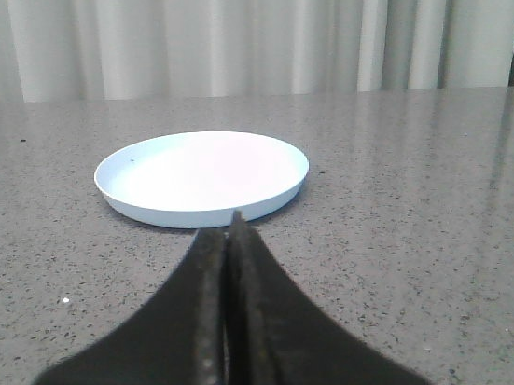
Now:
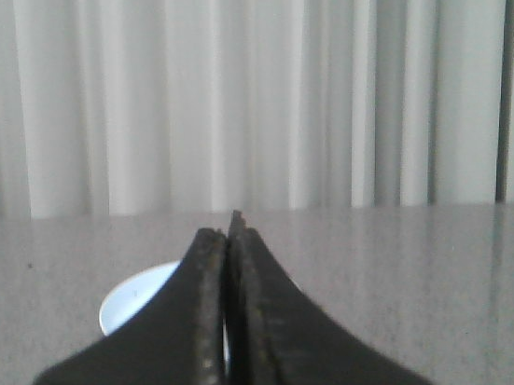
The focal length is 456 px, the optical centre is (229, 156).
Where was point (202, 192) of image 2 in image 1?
[201, 76]
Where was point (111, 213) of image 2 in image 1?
[106, 98]
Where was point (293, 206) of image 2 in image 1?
[296, 91]
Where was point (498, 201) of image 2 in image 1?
[511, 84]
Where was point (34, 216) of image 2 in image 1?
[26, 101]
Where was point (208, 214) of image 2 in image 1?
[208, 99]
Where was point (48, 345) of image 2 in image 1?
[42, 204]
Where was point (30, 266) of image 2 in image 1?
[23, 141]
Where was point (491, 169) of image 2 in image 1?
[506, 50]
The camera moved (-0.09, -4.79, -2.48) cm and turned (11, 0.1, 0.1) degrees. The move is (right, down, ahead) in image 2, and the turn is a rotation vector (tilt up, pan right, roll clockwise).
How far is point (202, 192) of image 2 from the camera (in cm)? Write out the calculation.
Same point in image 1: (201, 76)
Lens distortion: small
Corrected for the turn = (201, 76) rotated by (-11, -0.1, -0.1) degrees = (201, 164)
Shift in y = 164 - 192 = -28 px
Pixels from centre = 164 - 156 = 8 px
Depth = (focal length · move down - pixels from centre · move ahead) / shift = (456 · (-4.79) - 8 · (-2.48)) / (-28) = (-2184.24 - (-19.84)) / (-28) = -2164.4 / (-28) = 77.3 cm
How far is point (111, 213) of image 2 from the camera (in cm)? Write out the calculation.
Same point in image 1: (106, 98)
Lens distortion: small
Corrected for the turn = (106, 98) rotated by (-11, -0.1, -0.1) degrees = (106, 186)
Shift in y = 186 - 213 = -27 px
Pixels from centre = 186 - 156 = 30 px
Depth = (focal length · move down - pixels from centre · move ahead) / shift = (456 · (-4.79) - 30 · (-2.48)) / (-27) = (-2184.24 - (-74.4)) / (-27) = -2109.84 / (-27) = 78.1 cm
